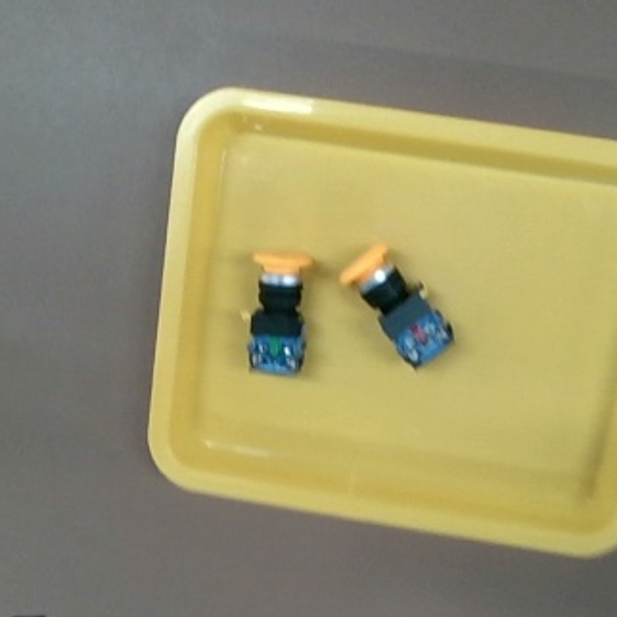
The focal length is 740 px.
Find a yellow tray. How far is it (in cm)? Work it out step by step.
Location: (556, 244)
Edges: (394, 523), (455, 119)
Span in pixels = √((455 - 394)² + (523 - 119)²) = 409 px
Real span ≈ 26.4 cm
Depth = focal length × real span / span in pixels = 740 × 26.4 / 409 = 47.8 cm
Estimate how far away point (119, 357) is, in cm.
52.4
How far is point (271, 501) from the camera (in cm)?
51.0
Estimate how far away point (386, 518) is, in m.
0.506
